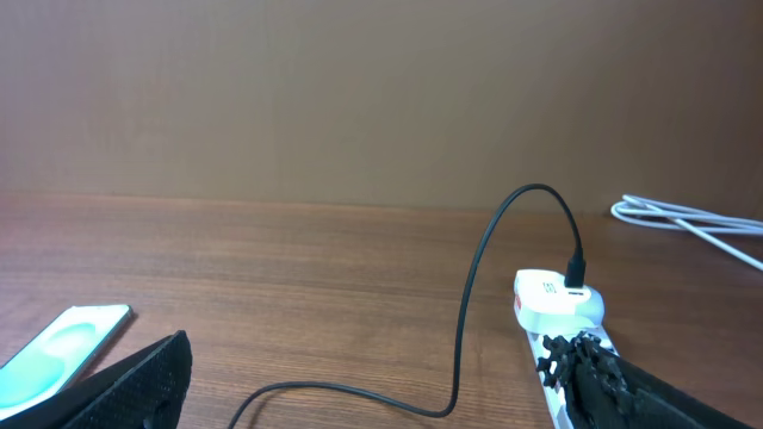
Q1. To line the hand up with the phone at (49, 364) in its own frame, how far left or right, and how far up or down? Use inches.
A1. The in-plane displacement from the gripper axis to the phone at (49, 364) amounts to 11 inches to the left and 7 inches down.

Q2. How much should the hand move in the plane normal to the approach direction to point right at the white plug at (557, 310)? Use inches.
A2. Move the gripper 6 inches to the right and 5 inches down.

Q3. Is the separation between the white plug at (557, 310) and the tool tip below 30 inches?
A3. yes

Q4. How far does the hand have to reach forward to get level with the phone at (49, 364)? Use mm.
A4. 165 millimeters in the pointing direction.

